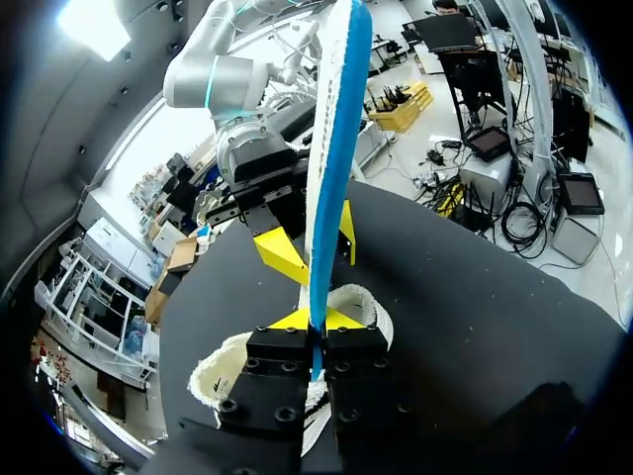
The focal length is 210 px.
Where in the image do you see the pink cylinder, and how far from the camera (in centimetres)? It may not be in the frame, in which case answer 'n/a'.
n/a
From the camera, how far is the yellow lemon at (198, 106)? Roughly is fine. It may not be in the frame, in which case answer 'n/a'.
n/a
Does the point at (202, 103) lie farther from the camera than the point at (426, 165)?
nope
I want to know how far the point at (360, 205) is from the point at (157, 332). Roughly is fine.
approx. 344 cm
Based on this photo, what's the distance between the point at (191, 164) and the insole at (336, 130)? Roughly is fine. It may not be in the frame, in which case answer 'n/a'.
approx. 479 cm
